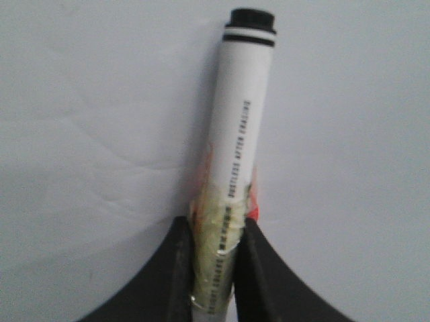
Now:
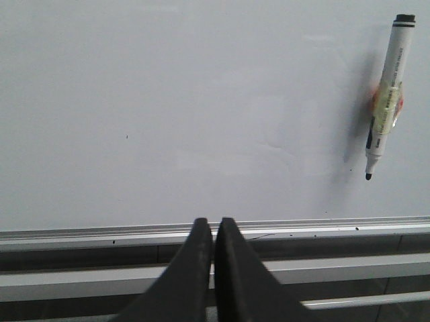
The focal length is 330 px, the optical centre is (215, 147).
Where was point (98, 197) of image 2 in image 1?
out of view
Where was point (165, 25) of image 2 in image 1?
out of view
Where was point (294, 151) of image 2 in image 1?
out of view
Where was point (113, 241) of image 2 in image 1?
out of view
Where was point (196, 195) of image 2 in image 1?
out of view
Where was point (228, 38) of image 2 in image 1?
out of view
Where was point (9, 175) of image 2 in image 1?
out of view
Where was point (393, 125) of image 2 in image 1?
hidden
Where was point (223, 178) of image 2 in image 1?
out of view
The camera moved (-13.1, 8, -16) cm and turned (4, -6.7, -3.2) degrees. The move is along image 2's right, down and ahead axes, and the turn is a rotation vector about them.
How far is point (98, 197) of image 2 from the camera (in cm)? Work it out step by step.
In image 1: out of view, so can't triangulate
Depth by eye: about 28.6 cm
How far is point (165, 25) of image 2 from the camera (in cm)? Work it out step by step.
In image 1: out of view, so can't triangulate
Depth by eye: about 24.5 cm
